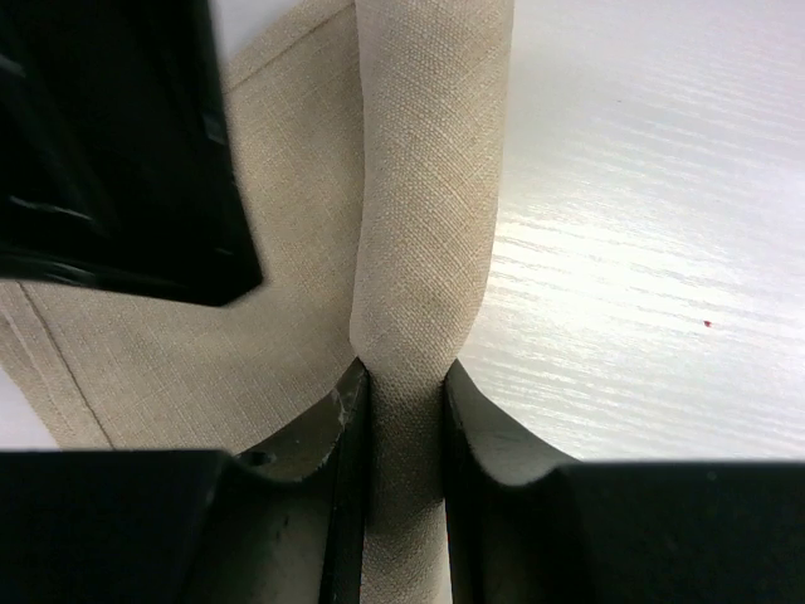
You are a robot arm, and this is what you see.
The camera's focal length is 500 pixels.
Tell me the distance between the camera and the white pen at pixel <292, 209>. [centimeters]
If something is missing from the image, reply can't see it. can't see it
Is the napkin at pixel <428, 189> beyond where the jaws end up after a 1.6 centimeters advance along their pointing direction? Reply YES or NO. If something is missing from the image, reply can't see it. YES
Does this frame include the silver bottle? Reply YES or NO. NO
